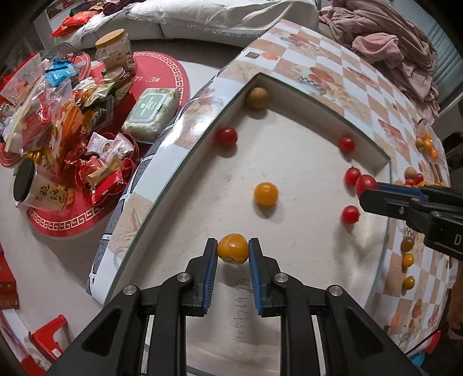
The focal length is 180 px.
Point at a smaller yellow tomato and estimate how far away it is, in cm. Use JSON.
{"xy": [232, 248], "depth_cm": 10.9}
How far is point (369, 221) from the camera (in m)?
0.168
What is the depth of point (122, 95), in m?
0.325
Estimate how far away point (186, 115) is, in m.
0.185
